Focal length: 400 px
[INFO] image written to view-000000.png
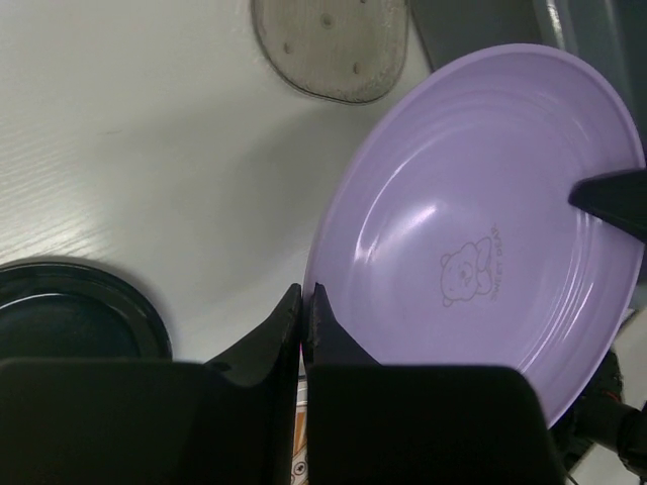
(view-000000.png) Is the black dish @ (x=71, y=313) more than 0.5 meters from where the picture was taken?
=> No.
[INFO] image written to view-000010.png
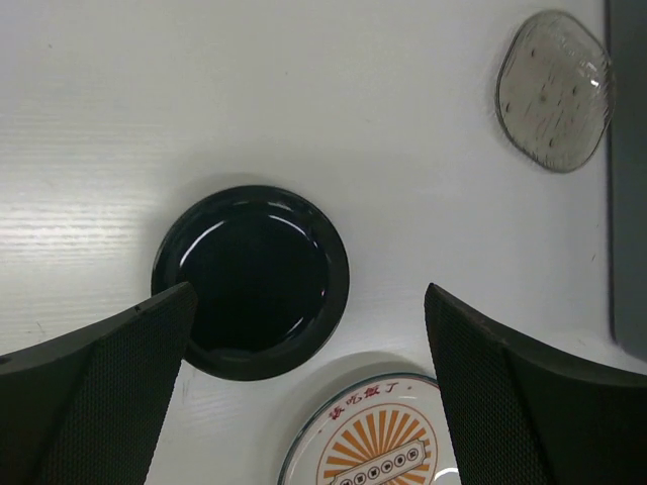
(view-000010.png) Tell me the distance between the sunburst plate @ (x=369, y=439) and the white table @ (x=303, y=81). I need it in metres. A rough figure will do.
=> 0.32 meters.
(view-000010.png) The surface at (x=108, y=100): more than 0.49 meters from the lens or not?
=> No.
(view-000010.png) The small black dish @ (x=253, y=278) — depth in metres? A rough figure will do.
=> 0.31 meters.
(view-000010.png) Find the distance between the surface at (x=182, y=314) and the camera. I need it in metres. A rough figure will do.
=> 0.13 meters.
